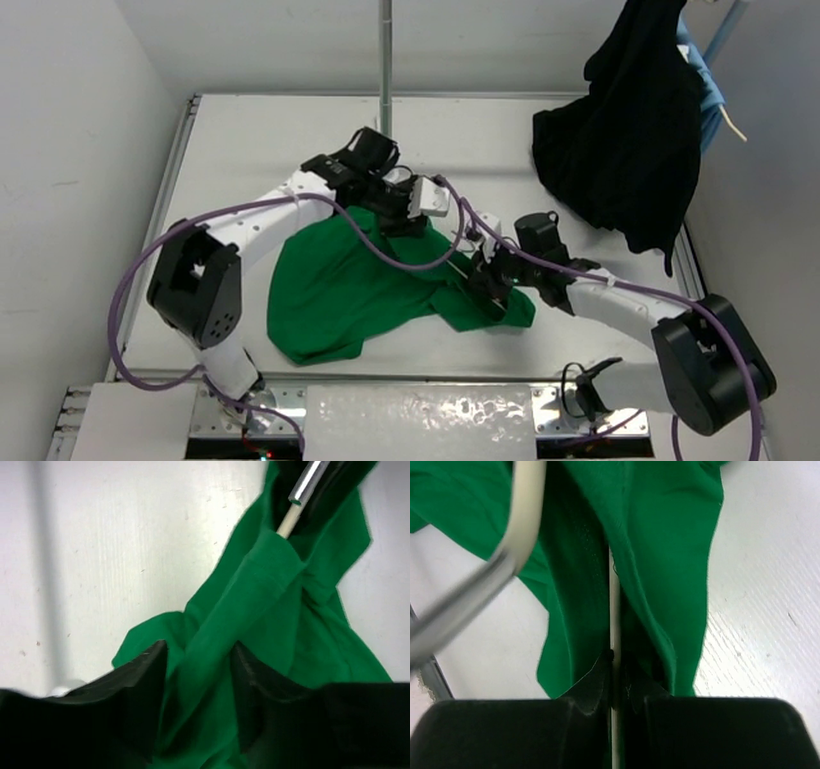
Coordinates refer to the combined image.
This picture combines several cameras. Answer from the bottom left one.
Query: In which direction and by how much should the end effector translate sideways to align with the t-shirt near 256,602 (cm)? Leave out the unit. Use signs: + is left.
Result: -3.5
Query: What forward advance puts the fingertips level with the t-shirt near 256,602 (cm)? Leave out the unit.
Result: 1.9
